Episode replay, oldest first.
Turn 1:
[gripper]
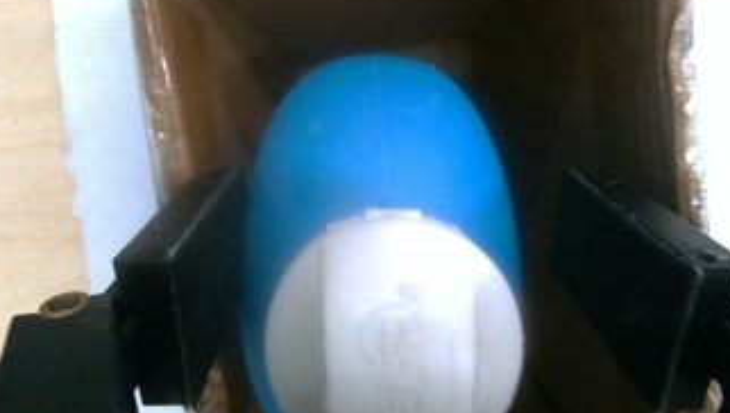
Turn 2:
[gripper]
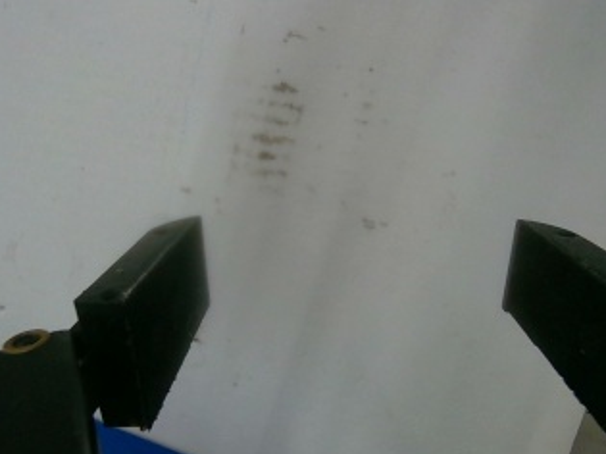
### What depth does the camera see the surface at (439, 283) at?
about 10.3 inches

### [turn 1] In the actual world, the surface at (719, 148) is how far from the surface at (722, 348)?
about 8.9 inches

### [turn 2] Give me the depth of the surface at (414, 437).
about 10.6 inches

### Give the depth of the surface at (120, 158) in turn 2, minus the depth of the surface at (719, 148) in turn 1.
1.9 inches

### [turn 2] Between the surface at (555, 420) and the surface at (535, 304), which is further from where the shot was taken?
the surface at (555, 420)

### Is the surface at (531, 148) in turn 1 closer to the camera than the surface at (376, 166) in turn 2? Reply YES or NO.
YES

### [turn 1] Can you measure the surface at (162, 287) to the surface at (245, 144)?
about 2.9 inches

